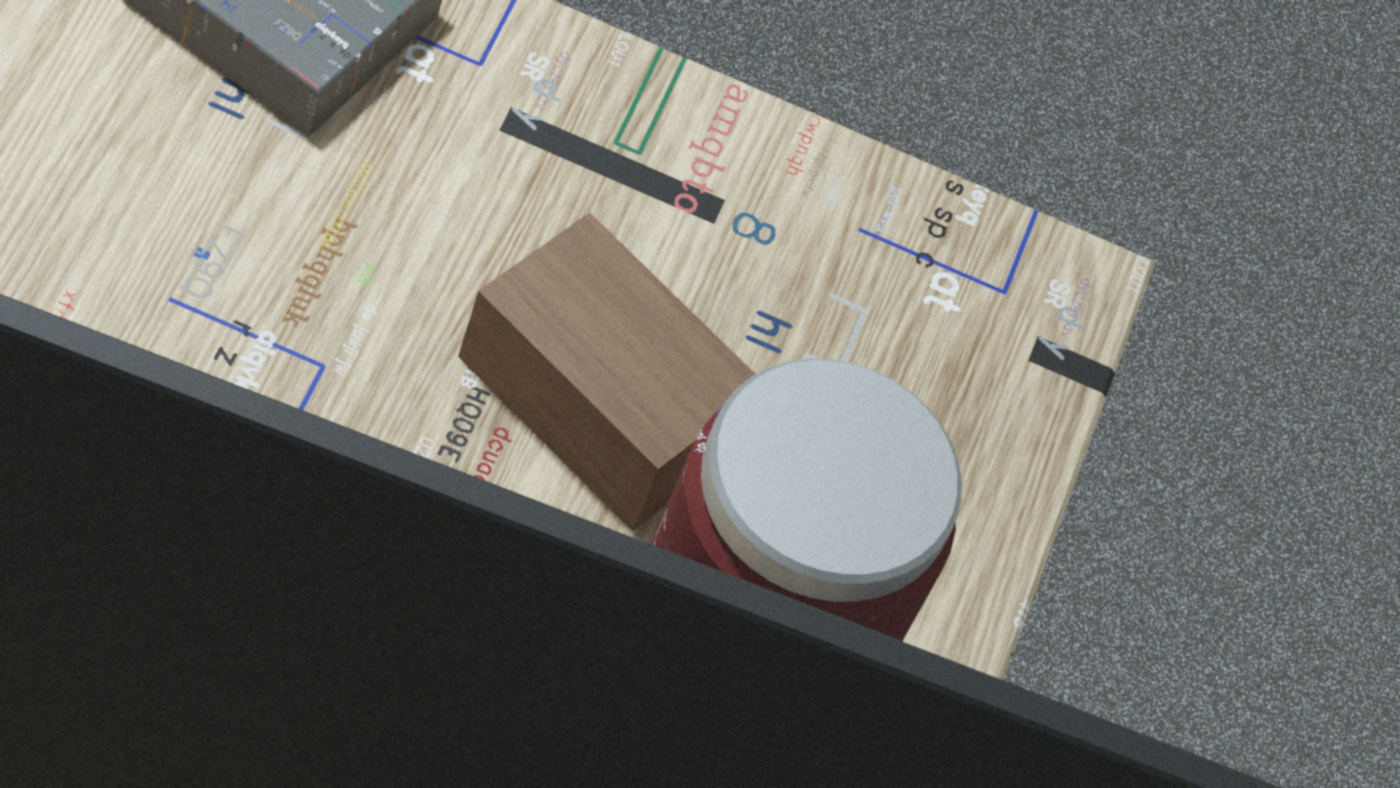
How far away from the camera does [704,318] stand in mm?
1316

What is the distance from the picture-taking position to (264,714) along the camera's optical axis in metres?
0.843

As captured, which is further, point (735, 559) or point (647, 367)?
point (647, 367)

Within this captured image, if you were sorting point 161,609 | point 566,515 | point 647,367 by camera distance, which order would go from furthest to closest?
point 647,367
point 161,609
point 566,515

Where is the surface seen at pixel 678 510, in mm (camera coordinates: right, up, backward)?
(-6, -35, -1137)

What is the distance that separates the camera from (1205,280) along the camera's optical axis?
2.478 metres

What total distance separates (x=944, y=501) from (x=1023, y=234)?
10.33 inches

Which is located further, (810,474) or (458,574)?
(810,474)

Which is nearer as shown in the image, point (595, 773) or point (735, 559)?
point (595, 773)

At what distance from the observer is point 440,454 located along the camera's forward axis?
4.148 feet

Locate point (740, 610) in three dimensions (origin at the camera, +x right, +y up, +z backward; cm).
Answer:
(0.8, -4.3, -75.2)

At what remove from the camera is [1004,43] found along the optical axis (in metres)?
2.546

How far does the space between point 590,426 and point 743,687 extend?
0.479 m

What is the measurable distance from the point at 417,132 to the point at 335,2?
0.175 feet

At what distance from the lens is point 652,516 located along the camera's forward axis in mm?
1270

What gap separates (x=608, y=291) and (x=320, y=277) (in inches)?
4.02

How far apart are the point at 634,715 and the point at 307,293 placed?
51.5 cm

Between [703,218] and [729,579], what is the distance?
592 millimetres

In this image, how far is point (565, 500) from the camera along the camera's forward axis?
126.5 centimetres

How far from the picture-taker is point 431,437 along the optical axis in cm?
126.7

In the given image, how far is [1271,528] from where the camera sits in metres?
2.387

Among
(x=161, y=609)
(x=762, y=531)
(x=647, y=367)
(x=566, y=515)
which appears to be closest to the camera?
(x=566, y=515)

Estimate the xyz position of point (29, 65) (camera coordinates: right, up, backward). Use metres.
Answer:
(-0.230, 0.113, -1.310)
